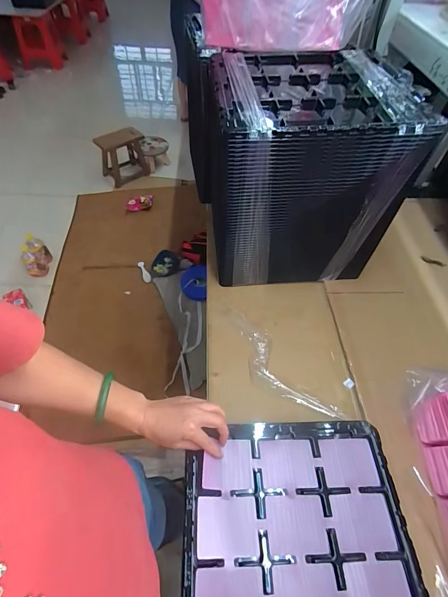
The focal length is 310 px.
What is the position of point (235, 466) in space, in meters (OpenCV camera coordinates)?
(0.018, 0.276, 0.514)

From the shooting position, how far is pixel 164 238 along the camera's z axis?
1805mm

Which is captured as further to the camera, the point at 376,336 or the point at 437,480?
the point at 376,336

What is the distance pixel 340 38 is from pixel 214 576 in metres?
0.964

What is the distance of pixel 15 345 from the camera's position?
0.305m

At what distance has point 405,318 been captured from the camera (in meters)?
0.750

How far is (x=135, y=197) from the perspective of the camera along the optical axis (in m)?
1.899

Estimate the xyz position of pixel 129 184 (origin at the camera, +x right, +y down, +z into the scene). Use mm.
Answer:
(-635, -766, 2036)

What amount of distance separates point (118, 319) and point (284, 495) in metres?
1.254

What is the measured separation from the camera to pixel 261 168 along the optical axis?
522mm

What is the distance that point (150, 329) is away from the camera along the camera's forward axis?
1.516m

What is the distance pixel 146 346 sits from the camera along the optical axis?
1.480 metres

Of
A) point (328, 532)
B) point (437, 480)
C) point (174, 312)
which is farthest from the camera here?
point (174, 312)

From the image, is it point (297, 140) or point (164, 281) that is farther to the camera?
point (164, 281)

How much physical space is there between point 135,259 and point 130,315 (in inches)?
13.77

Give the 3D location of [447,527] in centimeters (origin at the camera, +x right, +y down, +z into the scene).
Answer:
(36.2, 37.1, 51.0)

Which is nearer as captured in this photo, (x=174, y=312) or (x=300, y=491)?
(x=300, y=491)

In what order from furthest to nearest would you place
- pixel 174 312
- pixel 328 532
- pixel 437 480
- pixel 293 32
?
pixel 174 312, pixel 293 32, pixel 437 480, pixel 328 532

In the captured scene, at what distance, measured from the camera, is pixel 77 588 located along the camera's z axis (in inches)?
9.15

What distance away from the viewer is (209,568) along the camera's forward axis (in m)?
0.432

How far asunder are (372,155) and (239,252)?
0.346 metres

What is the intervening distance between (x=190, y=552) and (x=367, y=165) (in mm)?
668

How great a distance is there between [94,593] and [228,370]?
443 mm
